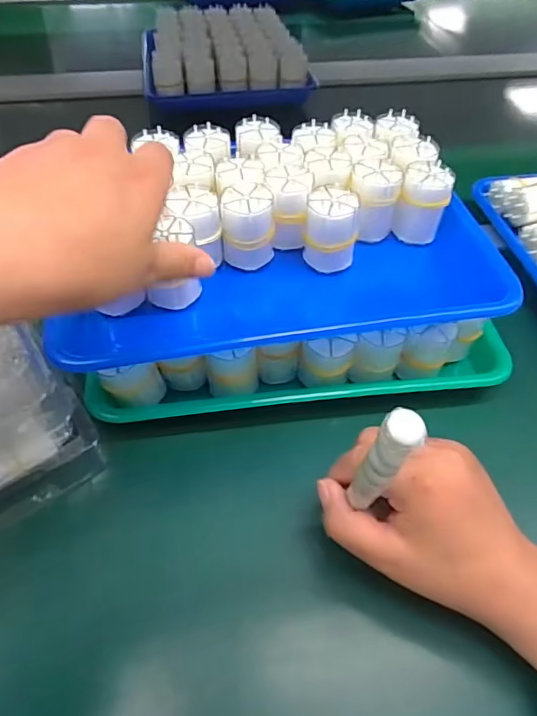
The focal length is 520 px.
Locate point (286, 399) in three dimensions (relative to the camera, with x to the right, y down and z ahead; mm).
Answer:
(15, 33, 422)

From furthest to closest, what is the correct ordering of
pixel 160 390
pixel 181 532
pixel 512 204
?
pixel 512 204, pixel 181 532, pixel 160 390

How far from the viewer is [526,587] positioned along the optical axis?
0.278 meters

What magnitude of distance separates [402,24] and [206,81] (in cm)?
70.0

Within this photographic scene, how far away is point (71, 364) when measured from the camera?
0.340 m

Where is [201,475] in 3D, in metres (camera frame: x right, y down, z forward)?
(-0.058, 0.101, 0.457)

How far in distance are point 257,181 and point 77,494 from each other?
275 mm

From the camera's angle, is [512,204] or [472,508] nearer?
[472,508]

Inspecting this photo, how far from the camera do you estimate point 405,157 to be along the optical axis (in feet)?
1.371

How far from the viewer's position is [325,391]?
416 millimetres

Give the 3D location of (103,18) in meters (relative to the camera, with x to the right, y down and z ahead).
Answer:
(-0.492, -1.014, 1.501)

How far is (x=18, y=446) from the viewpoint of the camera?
1.172ft

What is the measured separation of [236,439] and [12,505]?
0.577ft

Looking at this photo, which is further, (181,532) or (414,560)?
(181,532)

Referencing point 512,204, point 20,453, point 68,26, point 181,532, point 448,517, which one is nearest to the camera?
point 448,517

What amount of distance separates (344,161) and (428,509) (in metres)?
0.274

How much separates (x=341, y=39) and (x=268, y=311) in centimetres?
101.2

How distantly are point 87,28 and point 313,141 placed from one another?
1.468m

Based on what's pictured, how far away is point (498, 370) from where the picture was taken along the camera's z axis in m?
0.416

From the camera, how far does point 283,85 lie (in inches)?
28.96

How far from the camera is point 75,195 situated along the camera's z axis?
0.208 metres

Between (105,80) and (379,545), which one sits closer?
(379,545)

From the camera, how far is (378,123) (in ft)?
1.488
